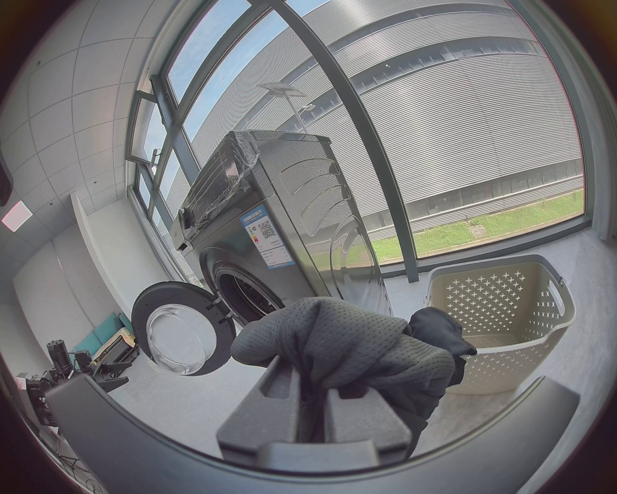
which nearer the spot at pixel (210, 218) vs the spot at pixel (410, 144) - the spot at pixel (210, 218)
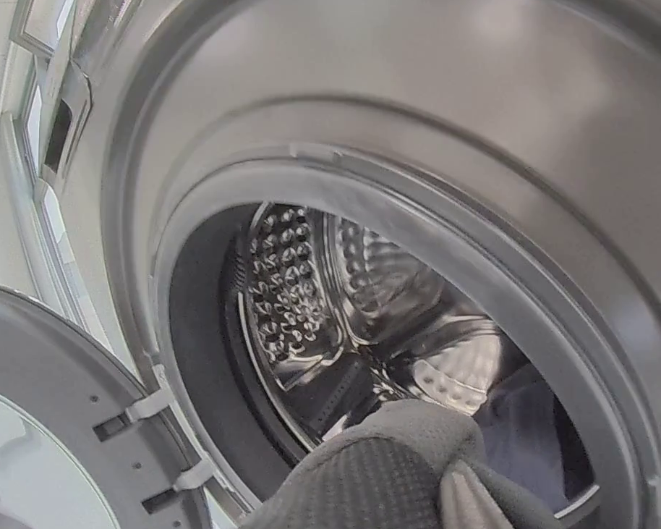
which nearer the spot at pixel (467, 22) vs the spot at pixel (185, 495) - the spot at pixel (467, 22)
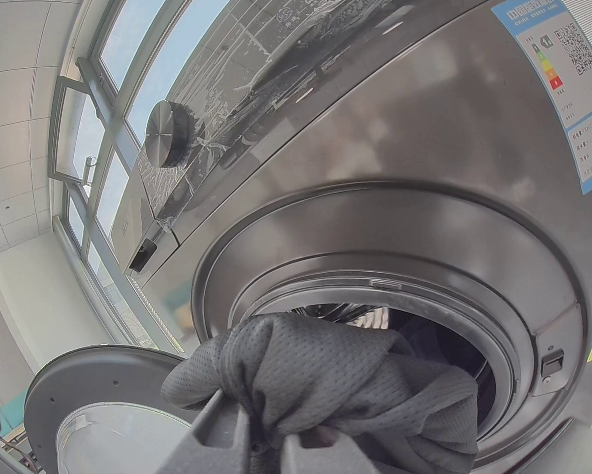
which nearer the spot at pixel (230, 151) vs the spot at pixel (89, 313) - the spot at pixel (230, 151)
